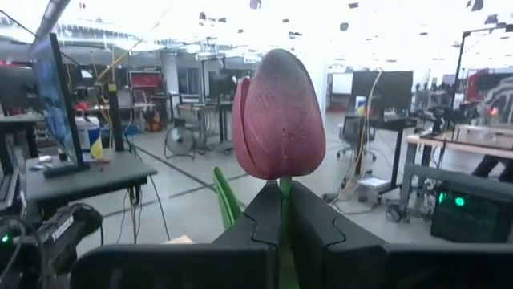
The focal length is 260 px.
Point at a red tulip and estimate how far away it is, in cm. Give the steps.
Location: (278, 135)
Endpoints: (263, 58), (286, 175)
Apparent span = √((286 − 263)² + (175 − 58)²) = 119 px
True span ≈ 4.4 cm
Depth = focal length × true span / apparent span = 260 × 4.4 / 119 = 9.6 cm
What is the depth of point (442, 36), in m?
4.023
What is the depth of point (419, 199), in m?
2.780
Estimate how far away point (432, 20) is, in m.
3.991
